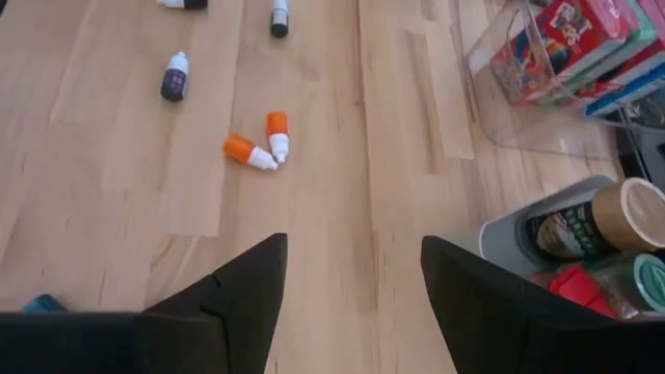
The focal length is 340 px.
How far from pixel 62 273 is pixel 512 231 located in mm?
410

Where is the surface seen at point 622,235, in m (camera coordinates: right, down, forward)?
(0.234, 0.037, 0.266)

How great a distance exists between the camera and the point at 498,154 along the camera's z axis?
402 mm

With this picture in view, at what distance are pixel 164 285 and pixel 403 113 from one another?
0.291m

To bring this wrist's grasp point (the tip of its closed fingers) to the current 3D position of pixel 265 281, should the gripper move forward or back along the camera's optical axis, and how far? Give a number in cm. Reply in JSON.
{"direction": "back", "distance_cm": 2.8}

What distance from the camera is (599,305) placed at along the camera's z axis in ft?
0.857

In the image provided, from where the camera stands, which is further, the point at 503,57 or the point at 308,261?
the point at 503,57

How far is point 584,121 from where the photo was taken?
1.548ft

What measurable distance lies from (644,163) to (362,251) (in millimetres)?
431

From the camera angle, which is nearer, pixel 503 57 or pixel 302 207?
pixel 302 207

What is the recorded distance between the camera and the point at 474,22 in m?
0.481

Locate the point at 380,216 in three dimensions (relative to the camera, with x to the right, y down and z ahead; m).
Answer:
(0.049, 0.027, 0.326)

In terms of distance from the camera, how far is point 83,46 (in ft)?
0.978

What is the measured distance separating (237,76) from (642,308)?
38.8cm

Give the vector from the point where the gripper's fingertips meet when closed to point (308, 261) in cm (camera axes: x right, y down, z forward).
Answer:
(-2.9, 4.4, 18.1)

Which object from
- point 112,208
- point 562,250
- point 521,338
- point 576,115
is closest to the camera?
point 521,338

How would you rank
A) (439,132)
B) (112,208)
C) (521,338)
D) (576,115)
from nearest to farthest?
(521,338), (112,208), (439,132), (576,115)

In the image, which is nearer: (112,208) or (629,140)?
(112,208)

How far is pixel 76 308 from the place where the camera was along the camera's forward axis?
23.1 cm

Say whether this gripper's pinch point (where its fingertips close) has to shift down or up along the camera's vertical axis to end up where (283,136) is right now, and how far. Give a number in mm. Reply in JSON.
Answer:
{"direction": "up", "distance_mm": 66}

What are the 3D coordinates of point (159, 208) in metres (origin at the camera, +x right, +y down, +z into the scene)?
(-0.137, 0.016, 0.269)

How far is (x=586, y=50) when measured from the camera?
0.351m

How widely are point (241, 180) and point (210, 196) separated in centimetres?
3.0

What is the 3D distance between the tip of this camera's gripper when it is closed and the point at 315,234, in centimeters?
19.4

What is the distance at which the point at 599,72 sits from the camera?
0.398 metres

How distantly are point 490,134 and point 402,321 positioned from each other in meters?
0.254

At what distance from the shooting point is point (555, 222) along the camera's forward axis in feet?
1.037
